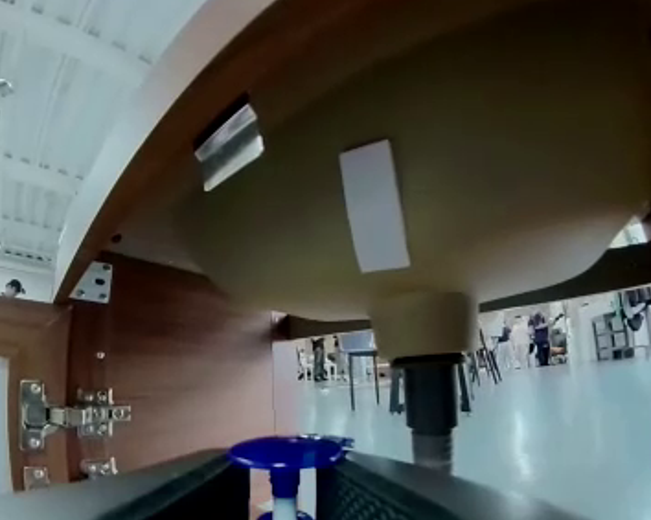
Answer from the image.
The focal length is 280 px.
[request] More than 32cm between the camera and the grey drain pipe at [429, 384]? (yes/no)
[reply] No.
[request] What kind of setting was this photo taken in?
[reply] Under a sink, inside an open wooden cabinet in a large room
[request] Quick check: how far is the spot at [363, 410] from the grey drain pipe at [429, 384], in centimetres? Leave out the unit.
[reply] 179.2
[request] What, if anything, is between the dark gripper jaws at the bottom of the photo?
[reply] A blue-topped object with a white stem
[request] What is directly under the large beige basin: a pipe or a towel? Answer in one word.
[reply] Pipe
